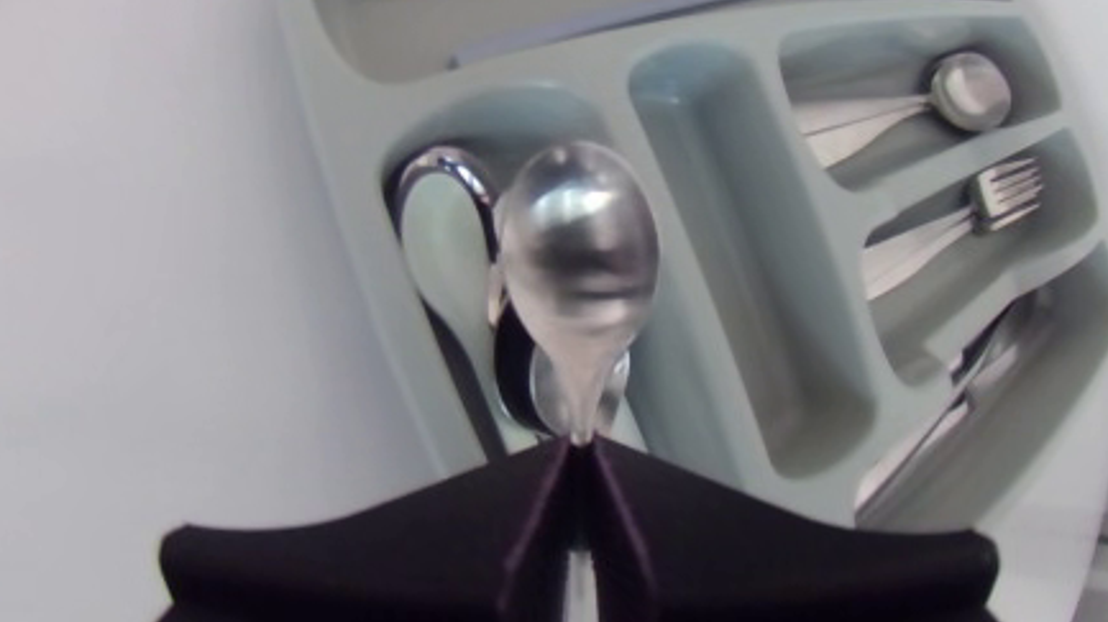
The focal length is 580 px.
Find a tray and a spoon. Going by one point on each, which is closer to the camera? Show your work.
Tray: at (791, 372), depth ≈ 17.5 cm
Spoon: at (579, 252), depth ≈ 8.8 cm
Comparison: 8.8 < 17.5
Closer: spoon
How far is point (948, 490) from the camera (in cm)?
19.1
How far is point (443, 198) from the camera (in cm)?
14.3
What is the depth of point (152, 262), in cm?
13.0
